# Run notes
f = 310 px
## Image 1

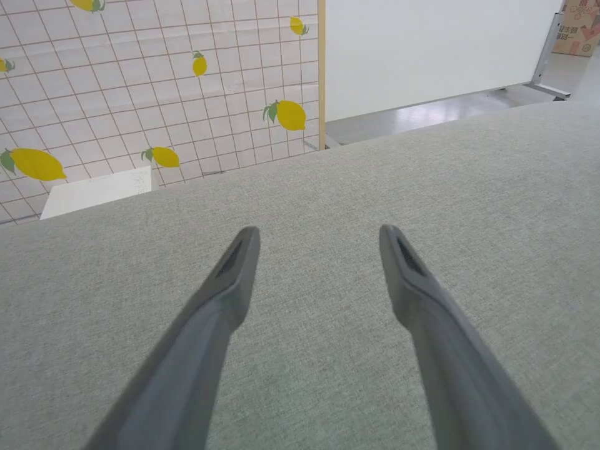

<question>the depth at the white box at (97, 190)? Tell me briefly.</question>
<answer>Somewhere near 692 mm.</answer>
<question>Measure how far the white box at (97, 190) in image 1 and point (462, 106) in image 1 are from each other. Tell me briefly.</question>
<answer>approx 1348 mm</answer>
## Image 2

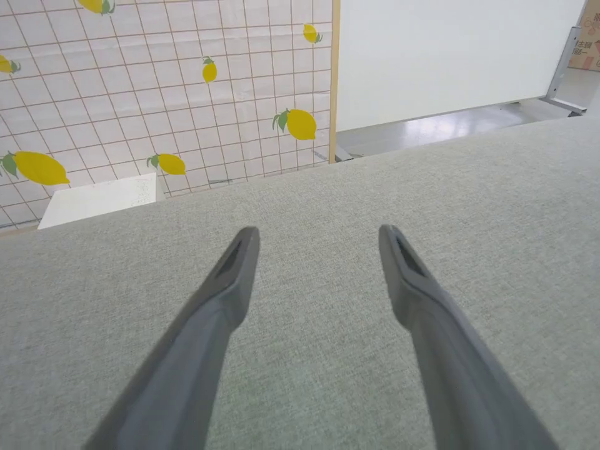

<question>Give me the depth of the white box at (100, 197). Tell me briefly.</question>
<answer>The camera is 668 mm from the white box at (100, 197).</answer>
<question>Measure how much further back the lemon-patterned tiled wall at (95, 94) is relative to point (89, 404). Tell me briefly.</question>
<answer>459 mm.</answer>
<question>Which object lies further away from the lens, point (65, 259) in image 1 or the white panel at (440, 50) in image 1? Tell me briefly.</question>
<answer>The white panel at (440, 50) in image 1 is further away.</answer>
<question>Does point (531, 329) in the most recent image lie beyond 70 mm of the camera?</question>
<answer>Yes</answer>
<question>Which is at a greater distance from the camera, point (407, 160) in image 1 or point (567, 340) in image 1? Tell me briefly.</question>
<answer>point (407, 160) in image 1</answer>
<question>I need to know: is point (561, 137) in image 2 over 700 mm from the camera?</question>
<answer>No</answer>
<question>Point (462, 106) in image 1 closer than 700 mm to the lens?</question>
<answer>No</answer>
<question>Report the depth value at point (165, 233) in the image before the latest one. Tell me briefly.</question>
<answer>Estimated at 241 mm.</answer>
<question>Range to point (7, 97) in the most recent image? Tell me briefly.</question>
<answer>Maybe 549 mm.</answer>
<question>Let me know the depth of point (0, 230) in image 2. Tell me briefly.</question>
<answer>I'd estimate 691 mm.</answer>
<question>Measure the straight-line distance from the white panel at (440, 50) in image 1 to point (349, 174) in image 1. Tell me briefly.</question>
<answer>Looks like 1058 mm.</answer>
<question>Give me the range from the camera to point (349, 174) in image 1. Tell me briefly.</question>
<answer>288 mm.</answer>
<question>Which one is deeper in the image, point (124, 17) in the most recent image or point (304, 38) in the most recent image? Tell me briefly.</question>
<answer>Point (304, 38) in the most recent image is the farther one.</answer>
